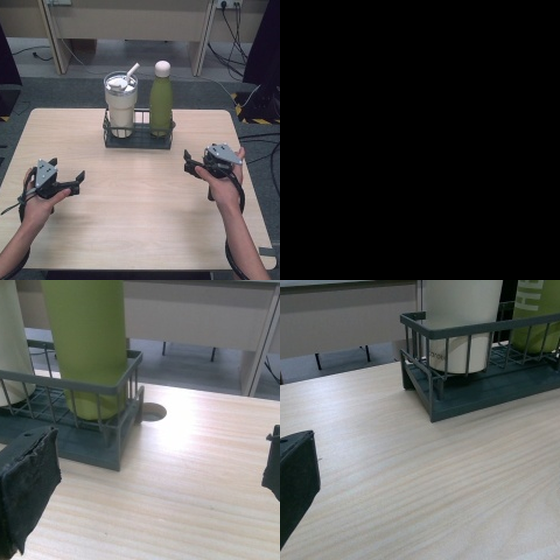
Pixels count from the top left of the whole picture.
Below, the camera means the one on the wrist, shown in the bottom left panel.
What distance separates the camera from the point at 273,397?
164.3 centimetres

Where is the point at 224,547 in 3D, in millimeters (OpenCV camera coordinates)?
(71, 108, 213)

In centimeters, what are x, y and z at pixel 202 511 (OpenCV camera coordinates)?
(5.9, 8.7, 24.1)

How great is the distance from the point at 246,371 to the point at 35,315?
4.653 ft

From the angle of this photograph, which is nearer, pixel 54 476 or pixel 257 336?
pixel 54 476

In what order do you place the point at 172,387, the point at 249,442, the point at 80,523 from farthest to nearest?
1. the point at 172,387
2. the point at 249,442
3. the point at 80,523

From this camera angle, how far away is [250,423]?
356mm

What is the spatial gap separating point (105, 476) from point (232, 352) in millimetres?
2296

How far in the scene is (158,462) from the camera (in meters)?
0.29

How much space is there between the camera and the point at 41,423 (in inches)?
12.23

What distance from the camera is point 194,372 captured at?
195.7 cm

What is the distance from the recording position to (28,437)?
0.09 metres

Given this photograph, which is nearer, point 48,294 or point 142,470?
point 48,294

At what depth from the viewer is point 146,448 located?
31.0 centimetres

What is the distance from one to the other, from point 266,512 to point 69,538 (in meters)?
0.18

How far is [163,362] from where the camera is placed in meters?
2.10

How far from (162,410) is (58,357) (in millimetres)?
184

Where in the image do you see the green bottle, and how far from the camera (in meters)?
(87,333), 0.213 meters
